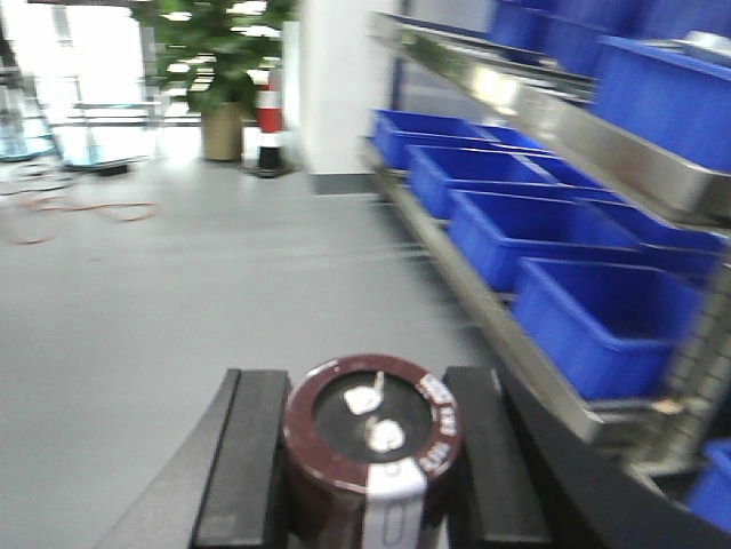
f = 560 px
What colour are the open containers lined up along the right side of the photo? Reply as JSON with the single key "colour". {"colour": "blue"}
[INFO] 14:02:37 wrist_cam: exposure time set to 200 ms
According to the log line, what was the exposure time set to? 200 ms
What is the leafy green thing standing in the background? A potted plant
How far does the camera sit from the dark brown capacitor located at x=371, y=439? 8.7 cm
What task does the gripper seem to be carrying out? Holding a small cylindrical part
